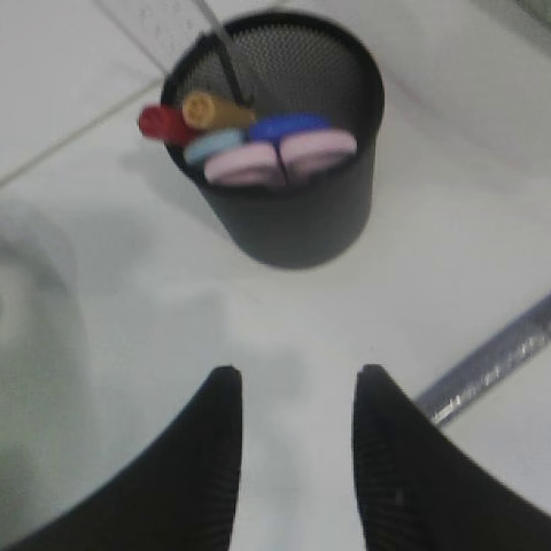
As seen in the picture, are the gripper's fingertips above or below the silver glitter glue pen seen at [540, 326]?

below

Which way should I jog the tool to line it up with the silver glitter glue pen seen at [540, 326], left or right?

right

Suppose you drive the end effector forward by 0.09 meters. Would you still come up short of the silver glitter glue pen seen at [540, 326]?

yes

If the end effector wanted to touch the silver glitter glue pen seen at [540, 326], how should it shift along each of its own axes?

0.114 meters right, 0.052 meters down, 0.133 meters forward

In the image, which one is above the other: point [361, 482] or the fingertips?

the fingertips

